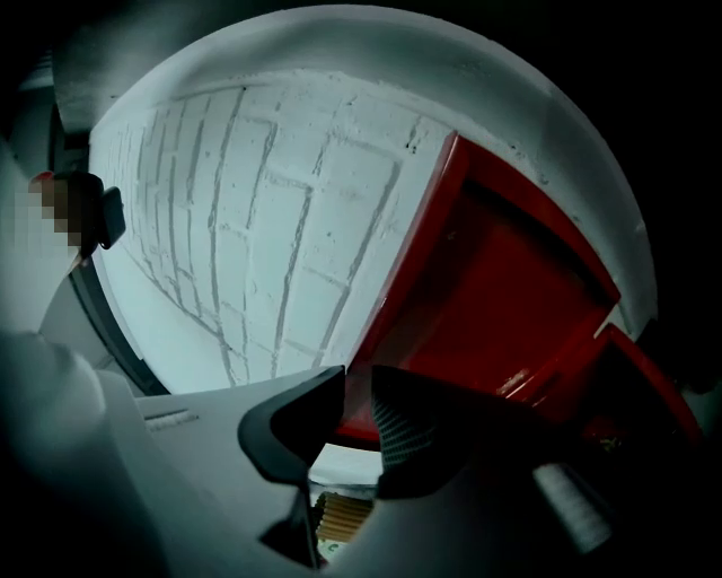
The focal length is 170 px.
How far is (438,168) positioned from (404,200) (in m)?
0.036

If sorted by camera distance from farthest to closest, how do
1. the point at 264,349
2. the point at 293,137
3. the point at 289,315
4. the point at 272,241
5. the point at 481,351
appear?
the point at 264,349 > the point at 289,315 > the point at 272,241 > the point at 481,351 > the point at 293,137

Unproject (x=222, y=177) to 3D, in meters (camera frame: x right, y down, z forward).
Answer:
(-0.158, -0.124, 0.141)

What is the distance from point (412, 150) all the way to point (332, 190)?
7.1 cm

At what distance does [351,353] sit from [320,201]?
0.173 meters

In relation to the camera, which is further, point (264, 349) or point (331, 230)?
point (264, 349)

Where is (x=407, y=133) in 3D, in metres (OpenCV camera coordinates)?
(0.034, -0.115, 0.100)

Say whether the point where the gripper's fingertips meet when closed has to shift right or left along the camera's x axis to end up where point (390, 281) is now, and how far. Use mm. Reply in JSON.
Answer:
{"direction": "right", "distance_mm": 33}

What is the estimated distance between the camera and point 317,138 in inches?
4.45

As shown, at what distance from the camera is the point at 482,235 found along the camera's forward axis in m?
0.115

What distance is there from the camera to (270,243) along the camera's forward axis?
6.47 inches

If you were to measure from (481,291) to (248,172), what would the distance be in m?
0.245

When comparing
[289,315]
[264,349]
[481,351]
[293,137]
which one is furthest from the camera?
[264,349]

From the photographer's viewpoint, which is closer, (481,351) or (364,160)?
(364,160)

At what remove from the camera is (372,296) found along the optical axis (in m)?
0.164

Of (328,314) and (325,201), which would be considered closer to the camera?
(325,201)

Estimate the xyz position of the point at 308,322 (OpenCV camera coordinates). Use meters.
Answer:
(-0.065, 0.043, 0.198)

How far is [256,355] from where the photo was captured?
0.259 metres

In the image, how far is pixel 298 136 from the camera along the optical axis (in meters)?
0.114

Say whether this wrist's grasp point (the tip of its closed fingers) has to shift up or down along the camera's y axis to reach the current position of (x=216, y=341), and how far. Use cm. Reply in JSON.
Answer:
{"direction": "down", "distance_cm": 6.1}

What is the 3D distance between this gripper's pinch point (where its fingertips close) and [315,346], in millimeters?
123

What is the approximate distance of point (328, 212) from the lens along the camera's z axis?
14.0 cm

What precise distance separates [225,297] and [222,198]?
14.4 centimetres

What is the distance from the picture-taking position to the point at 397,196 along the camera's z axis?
0.406 feet

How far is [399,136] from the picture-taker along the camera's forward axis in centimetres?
10.2

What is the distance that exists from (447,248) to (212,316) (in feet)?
1.212

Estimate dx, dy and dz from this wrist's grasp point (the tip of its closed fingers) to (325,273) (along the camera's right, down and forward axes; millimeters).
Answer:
(-29, -66, 59)
